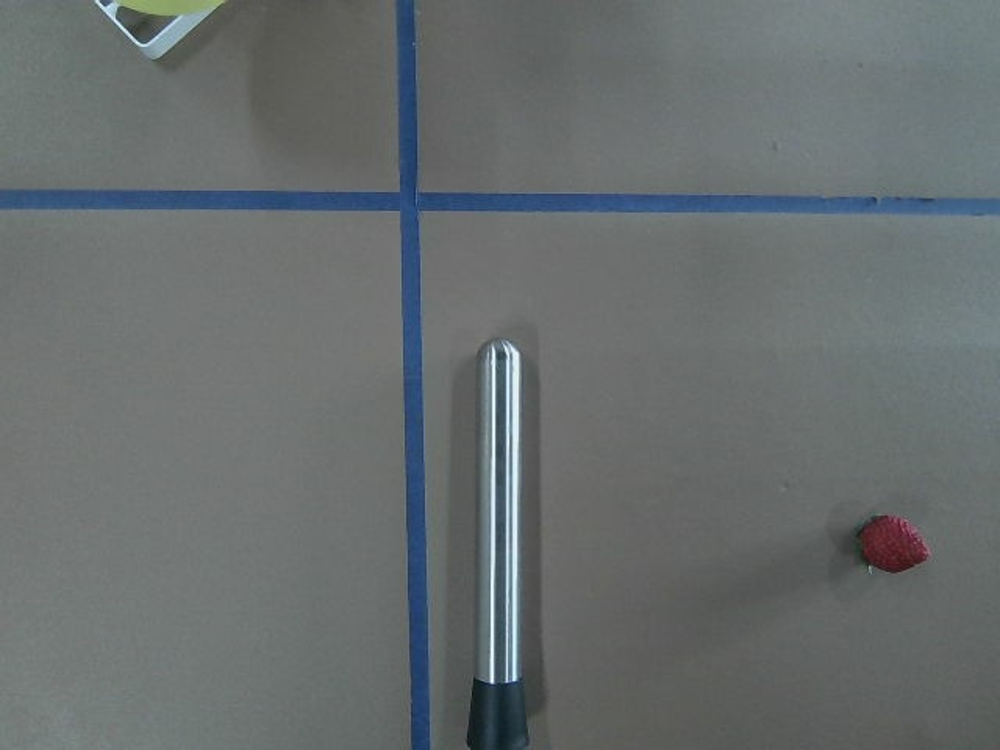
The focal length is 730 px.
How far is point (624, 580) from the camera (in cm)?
39.3
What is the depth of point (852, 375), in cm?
41.0
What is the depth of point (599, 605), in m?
0.39
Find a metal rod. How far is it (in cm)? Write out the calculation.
Position in the image: (497, 524)
Edges: (498, 339), (498, 683)
Size in pixels = 683 − 339 = 344 px
True size ≈ 17.3 cm
Distance from the camera = focal length × true size ÷ size in pixels = 730 × 17.3 ÷ 344 = 36.7 cm
